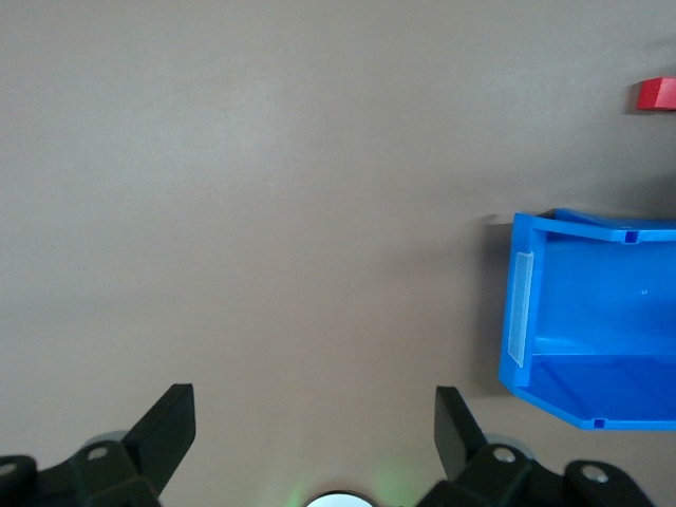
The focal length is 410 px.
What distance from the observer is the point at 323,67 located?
19.91 inches

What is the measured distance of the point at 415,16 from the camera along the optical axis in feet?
1.603

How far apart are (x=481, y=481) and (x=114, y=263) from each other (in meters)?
0.603

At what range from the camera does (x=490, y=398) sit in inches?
23.98

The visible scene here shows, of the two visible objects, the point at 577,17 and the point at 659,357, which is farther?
the point at 659,357

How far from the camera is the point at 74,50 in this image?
0.512m

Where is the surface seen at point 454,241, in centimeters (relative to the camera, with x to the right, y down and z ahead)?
(15.3, -2.2, 55.3)

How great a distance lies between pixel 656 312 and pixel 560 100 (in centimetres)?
32.4

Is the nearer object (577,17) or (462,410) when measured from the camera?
(462,410)

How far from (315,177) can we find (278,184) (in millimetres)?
50

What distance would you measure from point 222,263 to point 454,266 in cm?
32.2

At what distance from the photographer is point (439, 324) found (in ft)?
1.914

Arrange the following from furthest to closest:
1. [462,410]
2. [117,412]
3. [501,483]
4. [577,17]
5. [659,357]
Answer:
[117,412]
[659,357]
[577,17]
[462,410]
[501,483]

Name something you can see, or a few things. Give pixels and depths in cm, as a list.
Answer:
- red cube (657, 94): 47.3 cm
- bin (593, 317): 57.2 cm

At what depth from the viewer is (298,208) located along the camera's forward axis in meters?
0.550

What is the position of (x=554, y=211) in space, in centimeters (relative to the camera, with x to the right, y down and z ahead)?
(28.2, -6.1, 53.9)

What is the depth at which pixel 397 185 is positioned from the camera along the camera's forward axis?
0.538m

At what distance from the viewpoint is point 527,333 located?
511 mm
